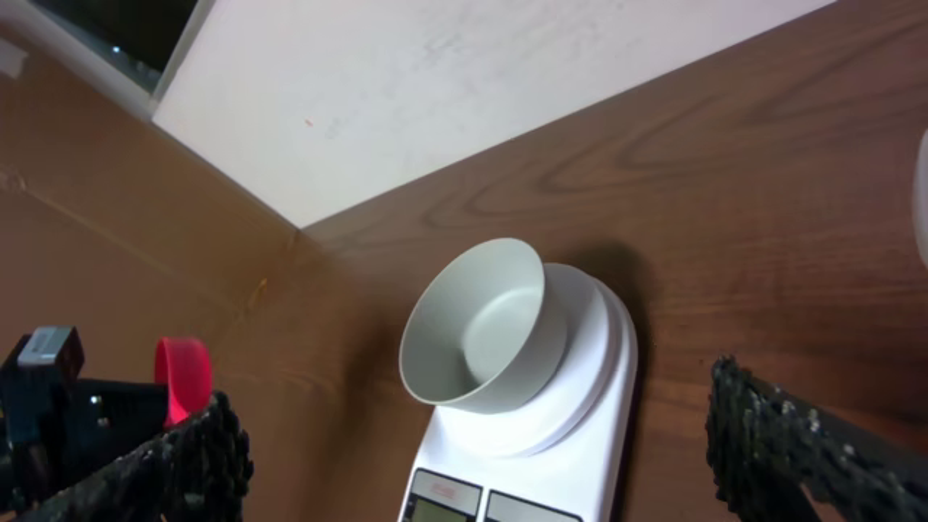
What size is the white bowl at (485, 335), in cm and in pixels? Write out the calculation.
Actual size ≈ 11.5 cm
Edge pixels: (471, 411), (501, 240)
Size in the image = √((501 - 471)² + (411 - 240)²) = 174 px
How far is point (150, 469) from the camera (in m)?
0.074
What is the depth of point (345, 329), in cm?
60.3
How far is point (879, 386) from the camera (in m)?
0.208
